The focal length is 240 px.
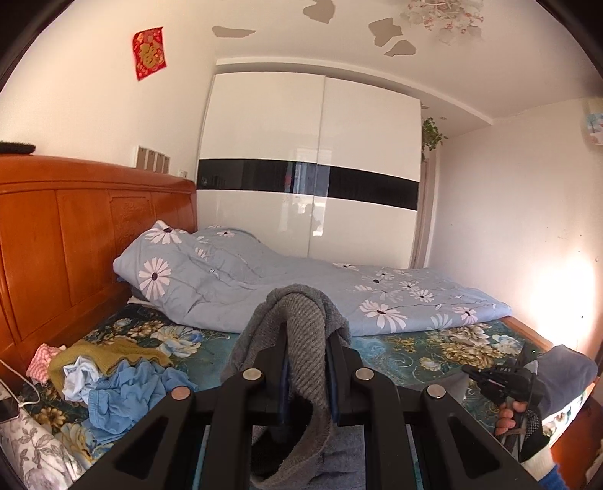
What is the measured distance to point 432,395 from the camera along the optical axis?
5.9cm

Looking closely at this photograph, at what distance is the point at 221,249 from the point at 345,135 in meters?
1.537

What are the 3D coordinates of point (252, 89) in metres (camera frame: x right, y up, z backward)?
(-0.464, 1.499, -1.855)

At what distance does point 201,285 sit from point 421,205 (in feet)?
12.776

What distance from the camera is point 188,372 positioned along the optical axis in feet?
1.755

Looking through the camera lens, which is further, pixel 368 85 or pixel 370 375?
pixel 368 85

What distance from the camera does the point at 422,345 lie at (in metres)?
0.752

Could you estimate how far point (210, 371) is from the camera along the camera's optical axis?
1.835ft

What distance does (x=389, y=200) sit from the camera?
2.107 metres

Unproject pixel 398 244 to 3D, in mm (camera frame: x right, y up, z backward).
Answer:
(950, 16, -2177)

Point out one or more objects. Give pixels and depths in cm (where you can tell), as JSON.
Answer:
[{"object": "quilt", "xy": [300, 280]}, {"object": "grey sweater", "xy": [300, 341], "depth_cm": 9.5}, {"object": "headboard", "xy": [63, 241]}]

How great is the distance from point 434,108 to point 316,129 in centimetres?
162.8

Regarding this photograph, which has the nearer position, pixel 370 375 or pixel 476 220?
pixel 370 375

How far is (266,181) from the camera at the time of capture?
6.602 ft

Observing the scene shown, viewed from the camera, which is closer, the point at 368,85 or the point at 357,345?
the point at 357,345

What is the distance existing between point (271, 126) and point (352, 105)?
0.801m

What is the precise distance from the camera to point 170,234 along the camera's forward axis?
0.944m

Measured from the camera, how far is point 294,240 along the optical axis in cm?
210.9
